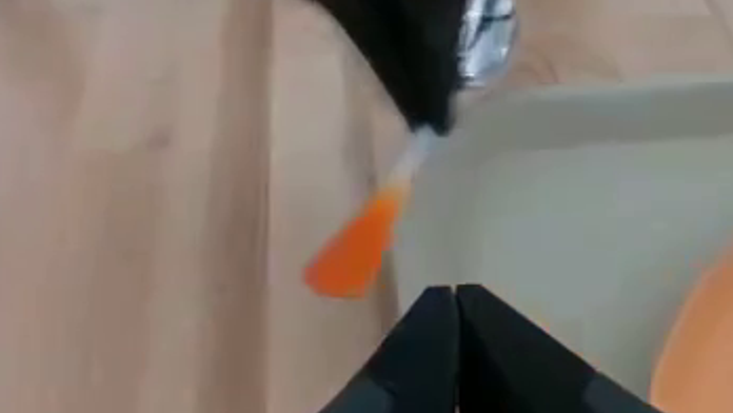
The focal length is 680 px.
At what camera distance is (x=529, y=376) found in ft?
0.240

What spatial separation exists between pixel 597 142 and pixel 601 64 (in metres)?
0.051

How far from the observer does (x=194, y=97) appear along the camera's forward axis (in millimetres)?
325

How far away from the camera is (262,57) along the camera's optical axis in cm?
33.9

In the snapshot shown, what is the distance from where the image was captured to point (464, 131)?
0.290m

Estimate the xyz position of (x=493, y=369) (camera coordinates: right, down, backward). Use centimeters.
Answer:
(1.5, 1.9, -7.9)

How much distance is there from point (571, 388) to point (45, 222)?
0.265 meters

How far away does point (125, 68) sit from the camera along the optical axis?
0.339 meters

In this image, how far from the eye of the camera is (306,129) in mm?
309

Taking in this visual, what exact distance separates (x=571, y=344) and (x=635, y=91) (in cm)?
11.7

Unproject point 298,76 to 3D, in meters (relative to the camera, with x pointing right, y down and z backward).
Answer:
(-0.033, -0.063, -0.330)

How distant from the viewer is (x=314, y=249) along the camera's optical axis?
10.68 inches

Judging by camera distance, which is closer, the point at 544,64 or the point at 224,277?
the point at 224,277

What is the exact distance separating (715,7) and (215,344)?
11.66 inches

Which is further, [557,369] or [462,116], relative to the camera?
[462,116]

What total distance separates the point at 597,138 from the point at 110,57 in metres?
0.239

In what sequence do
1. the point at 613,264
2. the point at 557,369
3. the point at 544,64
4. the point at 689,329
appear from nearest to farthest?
1. the point at 557,369
2. the point at 689,329
3. the point at 613,264
4. the point at 544,64

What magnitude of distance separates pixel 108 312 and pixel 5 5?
213 mm

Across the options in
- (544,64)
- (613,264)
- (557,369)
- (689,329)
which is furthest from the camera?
(544,64)

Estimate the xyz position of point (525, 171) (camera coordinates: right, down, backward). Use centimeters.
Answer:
(6.8, -1.5, -28.8)

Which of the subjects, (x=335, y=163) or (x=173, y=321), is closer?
(x=173, y=321)

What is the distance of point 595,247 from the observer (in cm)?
26.5

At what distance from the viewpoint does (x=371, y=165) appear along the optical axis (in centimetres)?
29.5
